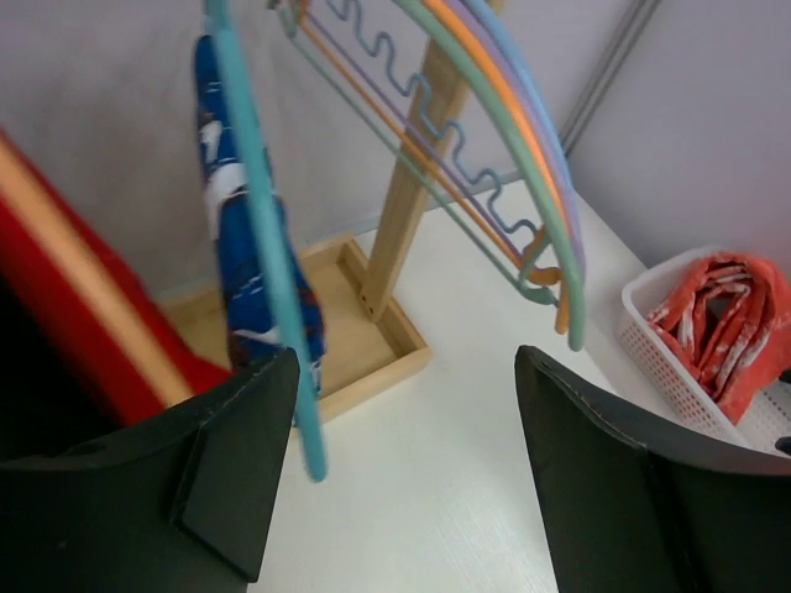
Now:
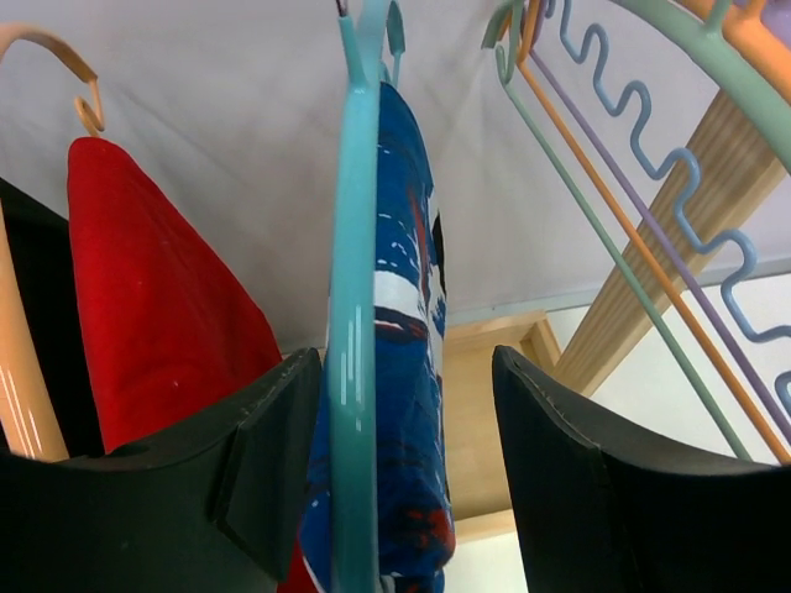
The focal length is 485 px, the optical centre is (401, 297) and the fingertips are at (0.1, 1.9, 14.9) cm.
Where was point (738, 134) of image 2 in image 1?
[442, 62]
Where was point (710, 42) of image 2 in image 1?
[415, 5]
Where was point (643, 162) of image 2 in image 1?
[397, 86]
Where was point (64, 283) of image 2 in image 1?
out of view
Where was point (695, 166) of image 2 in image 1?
[426, 84]
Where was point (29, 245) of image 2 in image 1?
out of view
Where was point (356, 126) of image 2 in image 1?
[234, 60]
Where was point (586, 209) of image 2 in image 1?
[369, 122]
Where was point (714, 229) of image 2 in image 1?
[443, 122]
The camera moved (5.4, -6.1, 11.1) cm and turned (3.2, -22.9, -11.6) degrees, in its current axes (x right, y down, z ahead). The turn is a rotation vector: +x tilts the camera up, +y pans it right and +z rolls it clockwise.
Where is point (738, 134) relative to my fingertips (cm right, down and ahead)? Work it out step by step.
Same point in image 1: (442, 62)
Lens distortion: small
With the camera's turn undone = (442, 62) rotated by (-3.2, 22.9, 11.6) degrees = (703, 99)
Disparity in x = 703 - 738 = -35 px
Pixels from centre = 703 - 401 = 302 px
Depth = (focal length * move right - pixels from centre * move ahead) / disparity = (485 * 5.4 - 302 * 11.1) / (-35) = (2619 - 3352.2) / (-35) = -733.2 / (-35) = 20.9 cm
Right of the camera: about 14.7 cm
Down from the camera: about -7.2 cm
Offset = (right, down, depth) - fingertips = (14.7, -7.2, 20.9) - (0.1, 1.9, 14.9) = (14.6, -9.1, 6.0) cm
Would the fingertips close on that exact spot? no
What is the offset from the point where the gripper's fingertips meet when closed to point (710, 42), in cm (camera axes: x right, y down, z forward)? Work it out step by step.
Same point in image 1: (415, 5)
Lens distortion: small, but the point shifts too little to triangulate reliably
Depth: about 16.0 cm
Right of the camera = (x - centre x) * depth / focal length = (710 - 401) * 16.0 / 485 = 10.2 cm
Down from the camera = (y - centre y) * depth / focal length = (42 - 297) * 16.0 / 485 = -8.4 cm
Offset = (right, down, depth) - fingertips = (10.2, -8.4, 16.0) - (0.1, 1.9, 14.9) = (10.1, -10.3, 1.1) cm
Would the fingertips close on that exact spot? no
